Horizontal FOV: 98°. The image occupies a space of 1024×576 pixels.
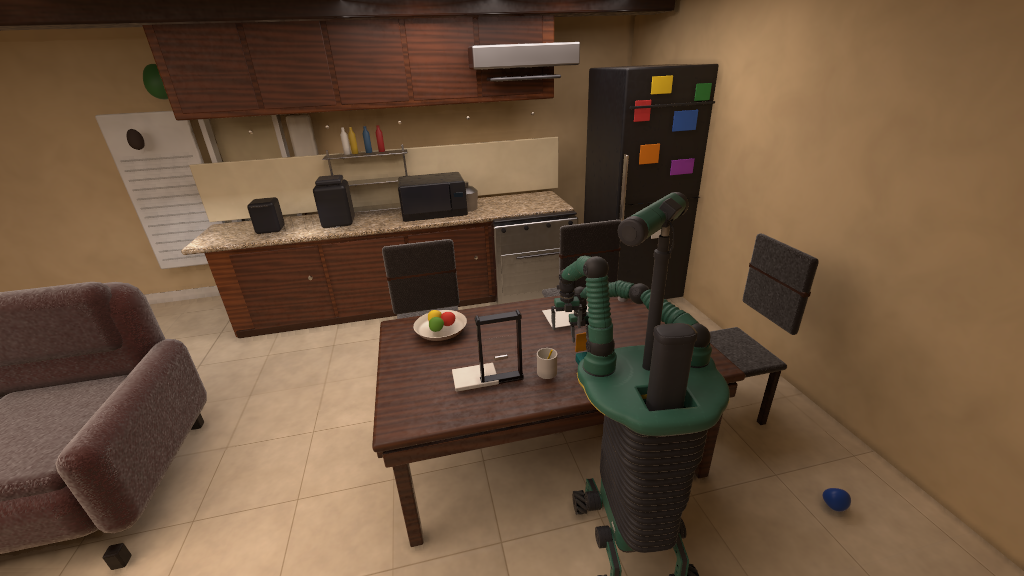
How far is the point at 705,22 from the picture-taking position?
3701mm

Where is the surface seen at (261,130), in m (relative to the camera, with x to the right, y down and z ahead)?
(-2.466, -1.551, 4.383)

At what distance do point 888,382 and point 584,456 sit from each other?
182.6 cm

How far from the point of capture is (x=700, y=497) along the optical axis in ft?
8.21

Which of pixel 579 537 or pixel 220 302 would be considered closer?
pixel 579 537

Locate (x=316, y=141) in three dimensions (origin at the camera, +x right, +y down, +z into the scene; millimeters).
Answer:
(-2015, -1510, 4588)

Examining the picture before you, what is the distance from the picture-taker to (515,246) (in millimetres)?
4291

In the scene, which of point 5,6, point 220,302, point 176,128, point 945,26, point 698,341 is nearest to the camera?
point 698,341

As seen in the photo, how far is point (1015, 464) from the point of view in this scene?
6.779 feet

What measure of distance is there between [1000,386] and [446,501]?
2.80 metres

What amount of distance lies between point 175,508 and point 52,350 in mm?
1123

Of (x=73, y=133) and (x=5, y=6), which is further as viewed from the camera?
(x=73, y=133)

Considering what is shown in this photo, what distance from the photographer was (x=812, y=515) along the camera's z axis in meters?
2.38

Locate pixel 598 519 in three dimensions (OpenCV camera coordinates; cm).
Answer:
(46.8, 125.2, 240.8)

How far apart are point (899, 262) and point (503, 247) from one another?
2874 mm

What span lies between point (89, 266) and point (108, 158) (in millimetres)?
1200

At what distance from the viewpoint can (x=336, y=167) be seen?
14.314 ft

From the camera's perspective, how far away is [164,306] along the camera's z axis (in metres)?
4.85

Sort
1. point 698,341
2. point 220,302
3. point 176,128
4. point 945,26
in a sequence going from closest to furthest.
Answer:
1. point 698,341
2. point 945,26
3. point 176,128
4. point 220,302

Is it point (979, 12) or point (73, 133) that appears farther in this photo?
point (73, 133)

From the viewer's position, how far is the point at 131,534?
7.990ft

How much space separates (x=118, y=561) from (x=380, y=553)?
1306 millimetres

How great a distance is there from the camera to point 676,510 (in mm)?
1796
